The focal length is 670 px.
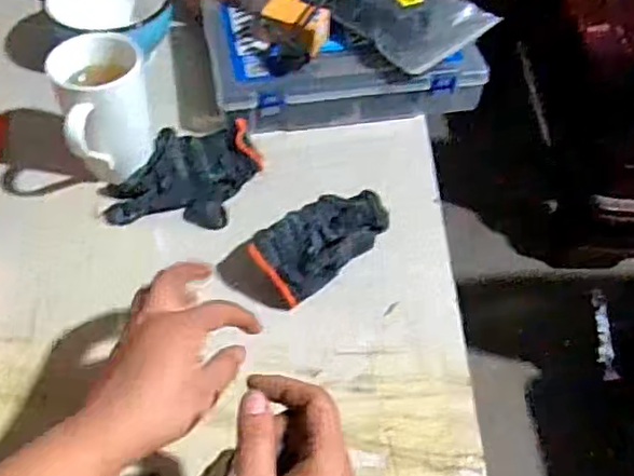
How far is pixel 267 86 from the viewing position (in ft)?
2.263

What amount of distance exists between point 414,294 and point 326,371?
0.353 ft

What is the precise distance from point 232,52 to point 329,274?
285 millimetres

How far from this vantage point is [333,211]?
2.070 ft

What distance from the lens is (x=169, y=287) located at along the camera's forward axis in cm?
46.8

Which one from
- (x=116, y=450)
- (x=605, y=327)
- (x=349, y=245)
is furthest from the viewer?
(x=605, y=327)

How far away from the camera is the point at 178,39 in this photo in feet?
2.661

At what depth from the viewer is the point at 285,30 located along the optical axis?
70.1 centimetres

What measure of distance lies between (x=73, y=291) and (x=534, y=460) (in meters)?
0.687

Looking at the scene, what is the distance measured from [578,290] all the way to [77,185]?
0.819 metres

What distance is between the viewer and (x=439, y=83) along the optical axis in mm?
723

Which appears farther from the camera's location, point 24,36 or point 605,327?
point 605,327

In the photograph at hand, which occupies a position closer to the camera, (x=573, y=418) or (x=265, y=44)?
(x=265, y=44)

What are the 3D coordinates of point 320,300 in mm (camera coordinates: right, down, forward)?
(3, 55, 591)

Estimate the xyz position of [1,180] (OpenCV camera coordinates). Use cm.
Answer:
(-31.2, -5.6, 66.4)

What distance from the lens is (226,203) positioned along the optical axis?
656mm

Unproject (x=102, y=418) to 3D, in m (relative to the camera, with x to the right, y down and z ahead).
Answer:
(-0.123, 0.104, 0.386)

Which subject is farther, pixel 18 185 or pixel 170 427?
pixel 18 185

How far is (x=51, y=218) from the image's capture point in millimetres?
650

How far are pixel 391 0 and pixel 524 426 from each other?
2.066 ft

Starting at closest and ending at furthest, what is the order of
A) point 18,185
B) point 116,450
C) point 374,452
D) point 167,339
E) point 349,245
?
1. point 116,450
2. point 167,339
3. point 374,452
4. point 349,245
5. point 18,185

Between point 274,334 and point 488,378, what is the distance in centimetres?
56.7

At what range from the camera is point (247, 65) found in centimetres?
71.0
